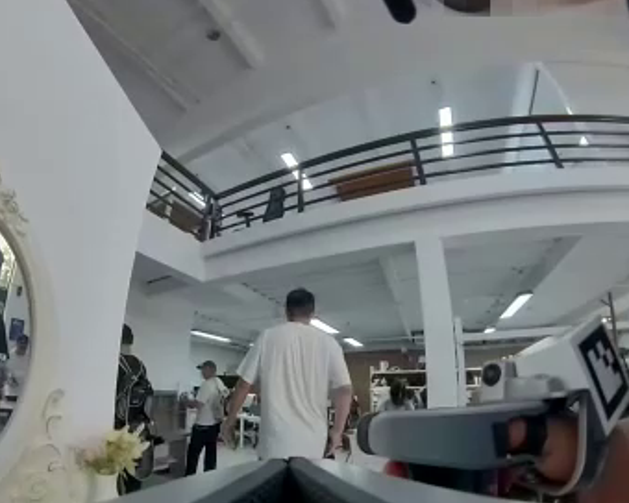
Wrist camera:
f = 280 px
<question>Point (354, 245) — depth?</question>
<answer>251 cm</answer>
<question>Point (234, 222) — depth?</question>
<answer>358 cm</answer>
<question>Point (357, 270) — depth?</question>
<answer>327 cm</answer>
<question>Point (211, 274) — depth?</question>
<answer>311 cm</answer>
<question>Point (306, 502) — depth?</question>
<answer>7 cm</answer>
<question>Point (465, 261) — depth?</question>
<answer>312 cm</answer>
<question>Point (254, 250) — depth?</question>
<answer>297 cm</answer>
<question>In the actual world, point (357, 270) is how far from point (354, 245)?</question>
<answer>82 cm</answer>
